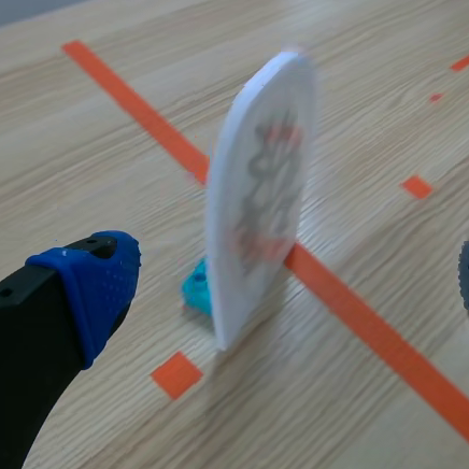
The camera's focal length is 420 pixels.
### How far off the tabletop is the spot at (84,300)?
About 14.4 cm.

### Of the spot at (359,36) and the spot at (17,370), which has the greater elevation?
The spot at (17,370).

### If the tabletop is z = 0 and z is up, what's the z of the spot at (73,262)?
About 15.3 cm.

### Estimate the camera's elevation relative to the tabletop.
About 23.0 cm.

